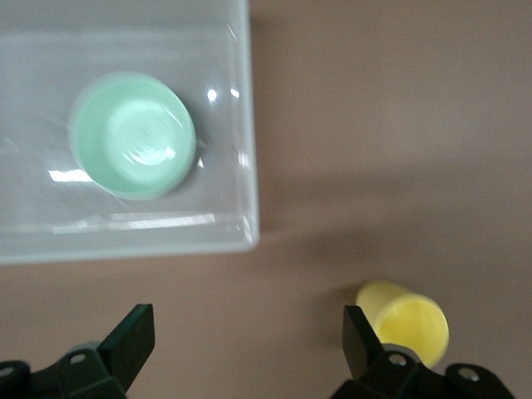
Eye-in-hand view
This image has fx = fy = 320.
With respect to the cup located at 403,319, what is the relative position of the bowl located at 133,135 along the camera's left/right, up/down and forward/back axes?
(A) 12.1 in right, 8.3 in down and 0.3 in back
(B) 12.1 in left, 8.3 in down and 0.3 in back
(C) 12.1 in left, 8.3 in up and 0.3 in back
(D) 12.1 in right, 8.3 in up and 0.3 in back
(C) 12.1 in left, 8.3 in up and 0.3 in back
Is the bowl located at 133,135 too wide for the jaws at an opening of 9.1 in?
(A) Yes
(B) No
(B) No
